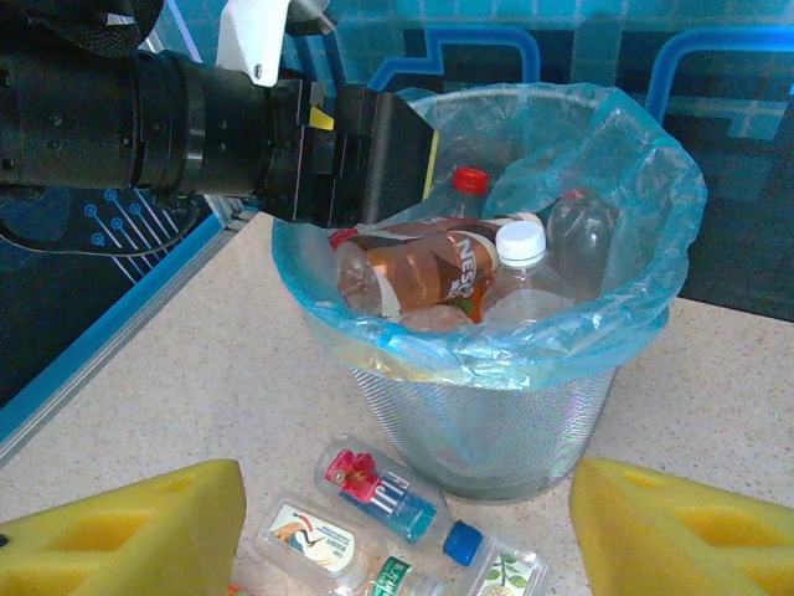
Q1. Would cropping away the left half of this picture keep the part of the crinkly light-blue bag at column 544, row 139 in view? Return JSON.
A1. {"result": "yes"}

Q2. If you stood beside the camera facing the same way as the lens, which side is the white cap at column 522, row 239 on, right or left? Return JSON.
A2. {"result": "right"}

